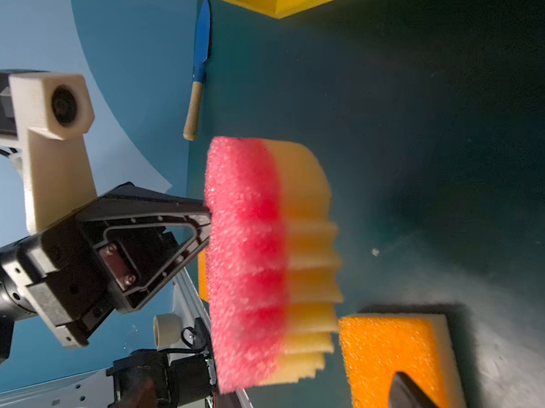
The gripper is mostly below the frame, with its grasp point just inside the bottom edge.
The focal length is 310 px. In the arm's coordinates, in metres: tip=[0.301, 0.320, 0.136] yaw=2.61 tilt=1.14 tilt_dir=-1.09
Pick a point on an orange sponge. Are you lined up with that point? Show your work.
Orange sponge: pixel (388, 343)
Going straight down, the gripper lands at: (477, 325)
Gap right in the picture ~ -0.036 m
Gap up in the picture ~ -0.015 m
Picture right, in the arm's axes = (cos(yaw), sin(yaw)) = (cos(2.61), sin(2.61)) = (-0.862, 0.507)
Picture up, in the arm's axes = (-sin(yaw), cos(yaw)) = (-0.507, -0.862)
Move = gap right * picture right + gap up * picture up = -0.036 * (-0.862, 0.507) + (-0.015) * (-0.507, -0.862) = (0.039, -0.005) m
Target = tip + move = (0.301, 0.320) + (0.039, -0.005) = (0.340, 0.315) m
Length of the move = sqrt(0.039**2 + (-0.005)**2) = 0.039 m
Lined up (within 0.02 m)? 0.039 >= 0.02, so no
